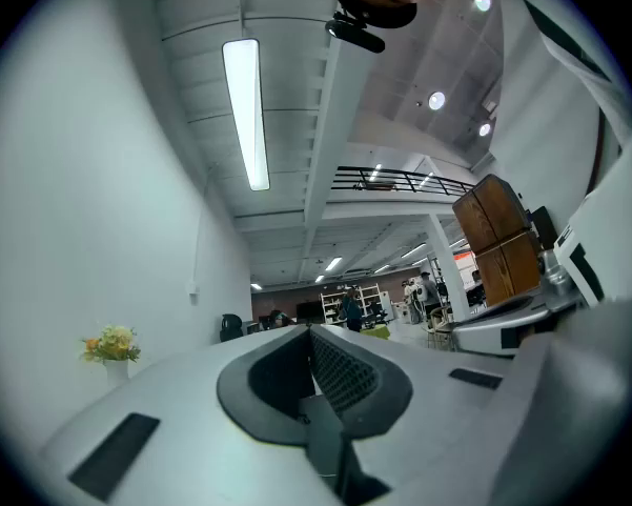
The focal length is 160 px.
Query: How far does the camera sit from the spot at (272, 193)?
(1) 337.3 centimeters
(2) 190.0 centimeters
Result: (2)
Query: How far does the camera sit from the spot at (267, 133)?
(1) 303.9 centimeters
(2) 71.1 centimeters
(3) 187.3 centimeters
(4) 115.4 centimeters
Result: (4)
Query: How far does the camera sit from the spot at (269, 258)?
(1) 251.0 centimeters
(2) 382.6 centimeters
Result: (2)
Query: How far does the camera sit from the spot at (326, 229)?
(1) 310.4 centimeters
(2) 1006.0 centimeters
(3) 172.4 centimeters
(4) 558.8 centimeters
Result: (1)
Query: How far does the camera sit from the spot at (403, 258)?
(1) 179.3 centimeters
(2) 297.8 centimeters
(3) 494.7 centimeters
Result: (3)
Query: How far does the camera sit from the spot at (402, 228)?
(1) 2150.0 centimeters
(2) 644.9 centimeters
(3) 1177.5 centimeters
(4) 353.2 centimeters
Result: (4)
